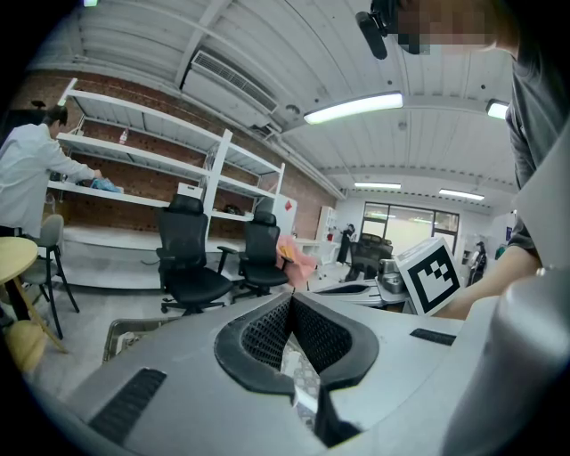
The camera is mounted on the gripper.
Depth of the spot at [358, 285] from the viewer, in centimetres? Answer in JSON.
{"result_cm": 18}
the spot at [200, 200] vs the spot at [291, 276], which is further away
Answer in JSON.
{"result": "spot at [291, 276]"}
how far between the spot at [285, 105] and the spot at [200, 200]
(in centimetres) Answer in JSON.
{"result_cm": 184}
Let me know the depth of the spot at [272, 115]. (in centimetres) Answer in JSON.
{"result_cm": 189}
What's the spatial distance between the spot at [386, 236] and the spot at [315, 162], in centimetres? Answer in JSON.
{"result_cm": 338}
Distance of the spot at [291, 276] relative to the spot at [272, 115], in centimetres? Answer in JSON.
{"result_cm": 257}
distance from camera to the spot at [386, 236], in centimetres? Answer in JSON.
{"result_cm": 395}
